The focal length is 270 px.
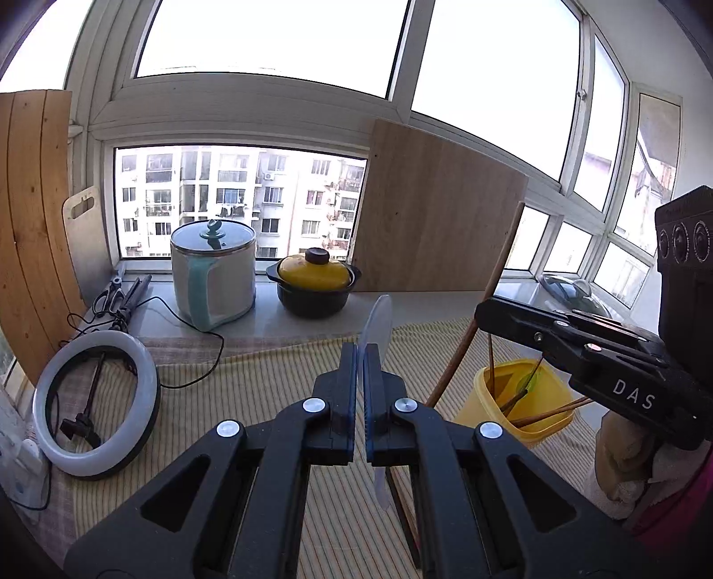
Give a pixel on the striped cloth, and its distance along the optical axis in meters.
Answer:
(250, 392), 0.353 meters

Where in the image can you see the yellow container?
(490,401)

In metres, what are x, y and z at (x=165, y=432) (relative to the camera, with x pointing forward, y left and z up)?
(0.248, 0.245, -0.192)

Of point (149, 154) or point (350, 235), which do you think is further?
point (350, 235)

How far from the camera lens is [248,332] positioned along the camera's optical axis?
47.3 centimetres

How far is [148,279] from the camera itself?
0.498 metres

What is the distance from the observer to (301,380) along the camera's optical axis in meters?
0.399

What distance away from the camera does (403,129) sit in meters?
0.542

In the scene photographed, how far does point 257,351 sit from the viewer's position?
0.431m

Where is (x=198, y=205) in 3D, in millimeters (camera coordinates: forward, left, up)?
(553, 373, 179)

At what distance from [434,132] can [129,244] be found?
0.836m

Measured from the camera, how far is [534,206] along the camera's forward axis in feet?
2.892

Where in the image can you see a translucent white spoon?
(378, 322)

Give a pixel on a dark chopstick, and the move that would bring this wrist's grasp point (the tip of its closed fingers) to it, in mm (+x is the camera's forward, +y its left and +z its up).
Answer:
[399,504], offset (114, -50, -229)

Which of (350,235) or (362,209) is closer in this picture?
(362,209)

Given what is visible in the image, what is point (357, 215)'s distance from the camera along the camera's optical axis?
0.622 m

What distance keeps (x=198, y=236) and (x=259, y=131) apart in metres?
0.238

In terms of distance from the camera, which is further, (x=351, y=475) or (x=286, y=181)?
(x=286, y=181)

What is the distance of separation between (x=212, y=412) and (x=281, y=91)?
575 millimetres

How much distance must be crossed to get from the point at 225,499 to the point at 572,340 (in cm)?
14.7

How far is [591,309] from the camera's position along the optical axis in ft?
1.704
